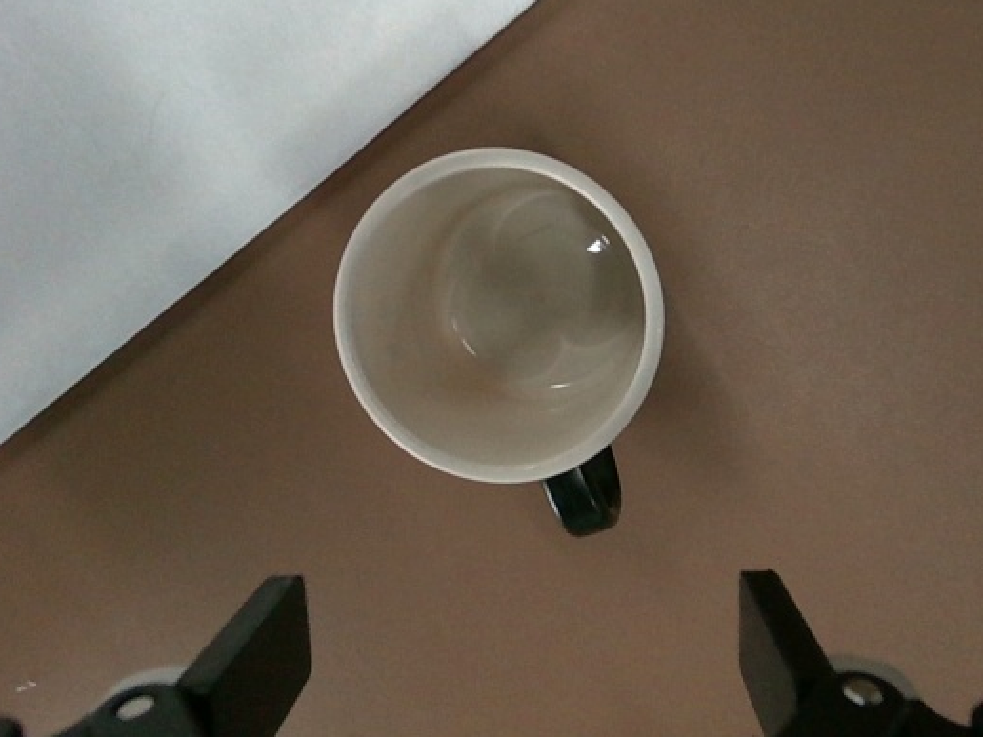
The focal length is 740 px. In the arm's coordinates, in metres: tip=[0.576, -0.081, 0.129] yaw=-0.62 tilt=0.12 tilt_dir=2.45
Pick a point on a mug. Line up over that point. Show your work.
Mug: at (498, 313)
Spot straight below the gripper: (561, 484)
Gap right in the picture ≈ -0.033 m
Gap up in the picture ≈ 0.046 m
Picture right, in the arm's axes = (cos(yaw), sin(yaw)) = (cos(-0.62), sin(-0.62)) = (0.814, -0.581)
Picture up, in the arm's axes = (-sin(yaw), cos(yaw)) = (0.581, 0.814)
Move = gap right × picture right + gap up × picture up = -0.033 × (0.814, -0.581) + 0.046 × (0.581, 0.814) = (0.000, 0.057) m
Target = tip + move = (0.576, -0.081) + (0.000, 0.057) = (0.576, -0.024) m
Distance to move = √(0.000² + 0.057²) = 0.057 m
Lined up already (within 0.02 m)? 0.057 ≥ 0.02, so no
